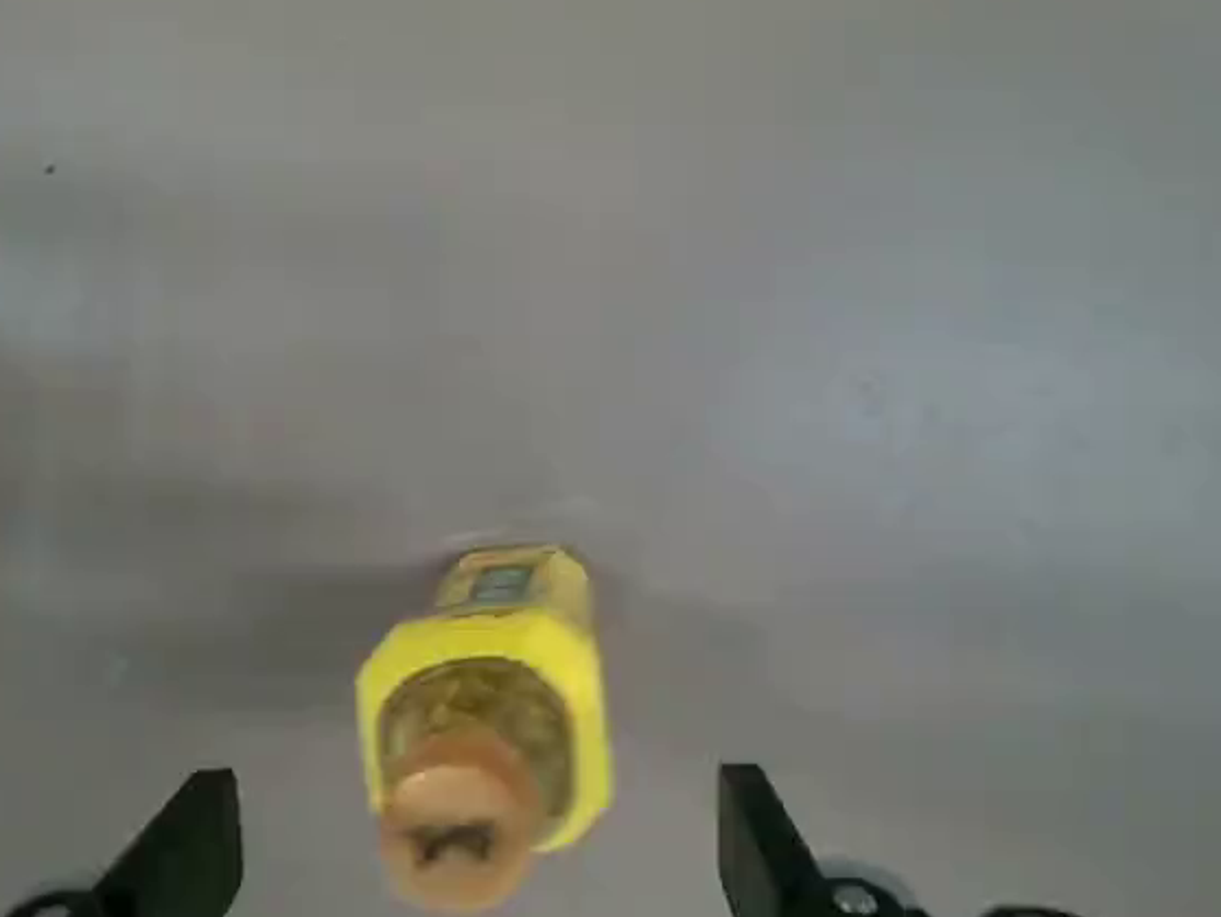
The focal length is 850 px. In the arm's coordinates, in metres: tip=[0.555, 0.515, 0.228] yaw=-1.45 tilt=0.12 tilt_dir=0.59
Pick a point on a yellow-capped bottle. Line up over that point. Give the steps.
Yellow-capped bottle: at (482, 721)
Spot straight below the gripper: (507, 704)
Error right in the picture ≈ -0.005 m
Error up in the picture ≈ -0.002 m
Picture right, in the arm's axes = (cos(yaw), sin(yaw)) = (cos(-1.45), sin(-1.45)) = (0.121, -0.993)
Picture up, in the arm's axes = (-sin(yaw), cos(yaw)) = (0.993, 0.121)
Move = error right × picture right + error up × picture up = -0.005 × (0.121, -0.993) + (-0.002) × (0.993, 0.121) = (-0.003, 0.005) m
Target = tip + move = (0.555, 0.515) + (-0.003, 0.005) = (0.552, 0.520) m
Length of the move = √((-0.003)² + 0.005²) = 0.006 m
Lined up already (within 0.02 m)? 0.006 < 0.02, so yes
